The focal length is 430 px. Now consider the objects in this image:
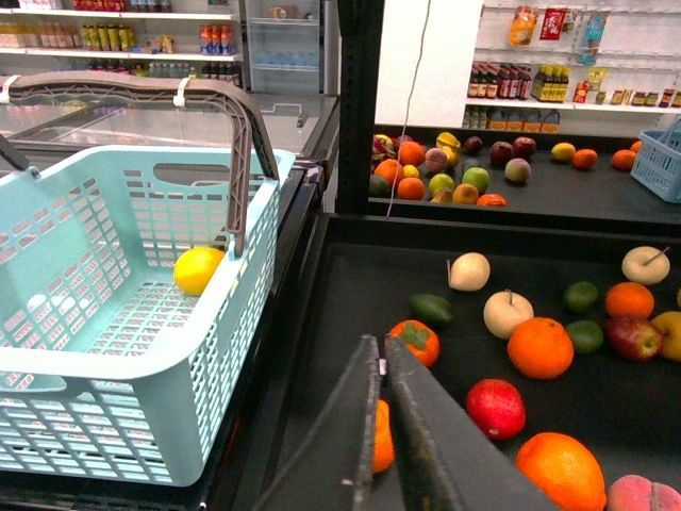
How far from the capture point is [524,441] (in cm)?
58.4

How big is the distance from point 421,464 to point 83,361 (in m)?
0.224

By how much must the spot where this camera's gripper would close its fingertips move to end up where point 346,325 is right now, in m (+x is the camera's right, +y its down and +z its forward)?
(0.003, 0.099, 0.677)

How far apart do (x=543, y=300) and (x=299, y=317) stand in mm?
510

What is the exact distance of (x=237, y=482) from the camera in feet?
1.462

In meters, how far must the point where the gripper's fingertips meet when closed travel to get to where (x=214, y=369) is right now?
0.283

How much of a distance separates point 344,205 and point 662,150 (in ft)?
3.554

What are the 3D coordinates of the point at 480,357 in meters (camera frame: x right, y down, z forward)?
(0.239, 0.166, 0.719)

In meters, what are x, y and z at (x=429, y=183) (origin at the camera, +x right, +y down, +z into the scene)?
(0.269, -0.228, 1.273)

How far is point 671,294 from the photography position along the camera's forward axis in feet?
2.903

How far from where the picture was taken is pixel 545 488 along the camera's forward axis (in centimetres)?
47.9

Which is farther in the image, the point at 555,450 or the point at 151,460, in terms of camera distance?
the point at 555,450

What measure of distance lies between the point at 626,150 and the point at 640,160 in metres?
0.138

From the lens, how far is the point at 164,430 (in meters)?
0.295

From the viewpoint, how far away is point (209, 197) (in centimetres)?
56.9

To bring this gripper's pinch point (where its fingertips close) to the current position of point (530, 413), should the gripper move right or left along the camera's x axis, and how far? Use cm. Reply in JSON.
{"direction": "right", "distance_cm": 27.4}

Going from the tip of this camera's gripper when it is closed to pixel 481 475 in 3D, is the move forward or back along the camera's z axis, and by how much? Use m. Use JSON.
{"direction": "back", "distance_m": 0.041}

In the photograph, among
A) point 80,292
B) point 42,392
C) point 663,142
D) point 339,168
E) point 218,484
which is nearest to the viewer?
point 42,392

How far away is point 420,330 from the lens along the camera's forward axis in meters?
0.680

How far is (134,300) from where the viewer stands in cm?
58.7

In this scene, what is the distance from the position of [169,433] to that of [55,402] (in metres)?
0.079

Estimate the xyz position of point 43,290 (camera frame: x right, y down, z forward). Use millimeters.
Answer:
(-328, 34, 464)

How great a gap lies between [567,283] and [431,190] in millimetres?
487

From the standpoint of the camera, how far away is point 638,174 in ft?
4.751

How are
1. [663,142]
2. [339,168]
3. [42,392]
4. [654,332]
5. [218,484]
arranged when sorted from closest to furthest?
[42,392], [218,484], [654,332], [339,168], [663,142]

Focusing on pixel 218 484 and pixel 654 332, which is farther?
pixel 654 332
